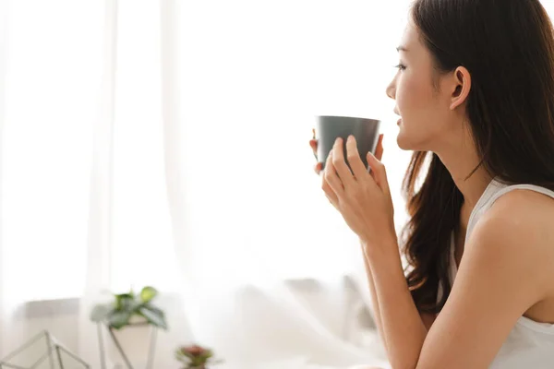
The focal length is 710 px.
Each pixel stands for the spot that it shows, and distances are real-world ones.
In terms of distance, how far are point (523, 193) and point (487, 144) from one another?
100 millimetres

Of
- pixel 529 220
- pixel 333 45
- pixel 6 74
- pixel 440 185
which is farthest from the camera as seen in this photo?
pixel 333 45

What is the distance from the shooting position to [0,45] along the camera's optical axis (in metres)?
2.04

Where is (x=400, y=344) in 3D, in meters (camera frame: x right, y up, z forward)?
(0.20, -0.26, 1.15)

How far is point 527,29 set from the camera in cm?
108

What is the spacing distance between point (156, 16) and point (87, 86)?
31 centimetres

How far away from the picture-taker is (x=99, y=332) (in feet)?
7.13

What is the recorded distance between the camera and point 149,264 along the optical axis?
7.48ft

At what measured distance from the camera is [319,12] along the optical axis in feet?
7.88

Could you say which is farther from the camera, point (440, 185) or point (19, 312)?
point (19, 312)

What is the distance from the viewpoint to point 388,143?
99.2 inches

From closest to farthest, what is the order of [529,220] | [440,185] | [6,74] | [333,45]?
1. [529,220]
2. [440,185]
3. [6,74]
4. [333,45]

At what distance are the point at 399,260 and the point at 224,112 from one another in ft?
4.10

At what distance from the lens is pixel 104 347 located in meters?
2.18

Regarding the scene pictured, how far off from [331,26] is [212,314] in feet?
3.44

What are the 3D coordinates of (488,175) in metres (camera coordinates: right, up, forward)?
(0.36, 0.01, 1.21)

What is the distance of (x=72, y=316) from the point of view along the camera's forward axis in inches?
86.7

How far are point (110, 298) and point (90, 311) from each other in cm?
7

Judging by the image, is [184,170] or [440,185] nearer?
[440,185]

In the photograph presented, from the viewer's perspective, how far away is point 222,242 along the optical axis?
7.59 ft

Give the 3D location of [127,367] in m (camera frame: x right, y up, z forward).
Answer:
(-0.46, -0.56, 2.17)

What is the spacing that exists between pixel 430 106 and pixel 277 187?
4.11 feet

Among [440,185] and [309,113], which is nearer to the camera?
[440,185]
